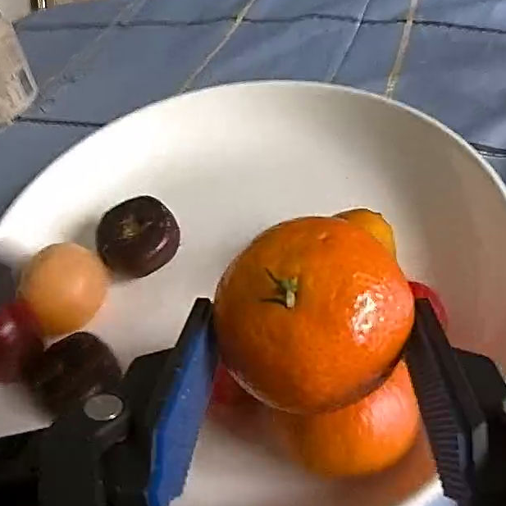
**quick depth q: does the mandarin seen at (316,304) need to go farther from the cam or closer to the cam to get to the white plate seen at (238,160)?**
farther

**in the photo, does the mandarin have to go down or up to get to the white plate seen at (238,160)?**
up

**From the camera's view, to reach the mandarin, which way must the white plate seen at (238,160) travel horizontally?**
right

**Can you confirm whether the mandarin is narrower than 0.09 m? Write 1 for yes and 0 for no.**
1

